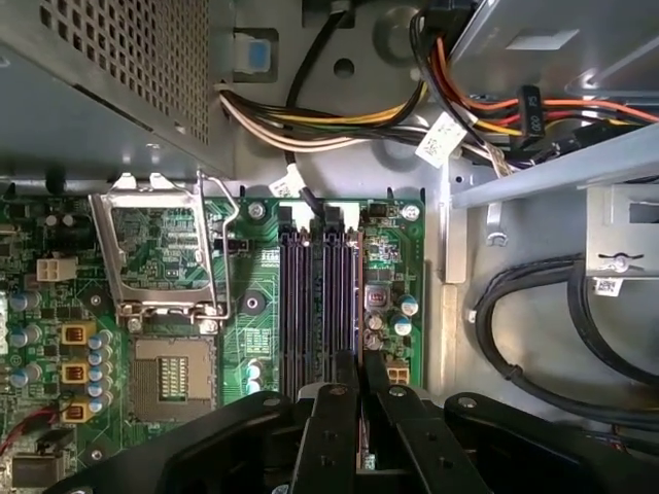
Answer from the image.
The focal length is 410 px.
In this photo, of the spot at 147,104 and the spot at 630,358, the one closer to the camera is the spot at 147,104.
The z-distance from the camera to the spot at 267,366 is 0.192 meters.
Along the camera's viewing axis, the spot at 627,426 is 0.187 meters out.
